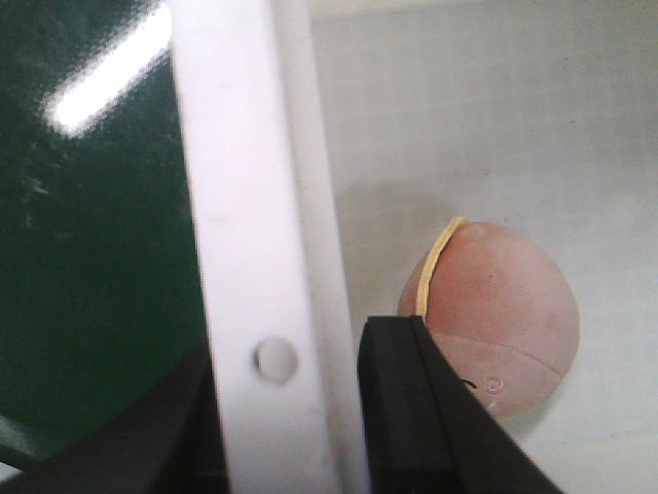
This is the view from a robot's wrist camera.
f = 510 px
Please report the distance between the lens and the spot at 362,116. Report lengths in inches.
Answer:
Approximately 11.2 inches.
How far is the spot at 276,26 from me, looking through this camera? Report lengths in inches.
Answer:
That's 2.8 inches.
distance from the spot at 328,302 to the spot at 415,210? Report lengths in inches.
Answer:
8.8 inches
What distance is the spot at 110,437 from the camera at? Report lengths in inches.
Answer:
Looks like 2.8 inches.
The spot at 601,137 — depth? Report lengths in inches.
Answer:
It's 11.5 inches away.
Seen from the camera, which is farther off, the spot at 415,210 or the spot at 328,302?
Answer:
Looks like the spot at 415,210.
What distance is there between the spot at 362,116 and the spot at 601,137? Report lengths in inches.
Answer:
I get 5.4 inches.
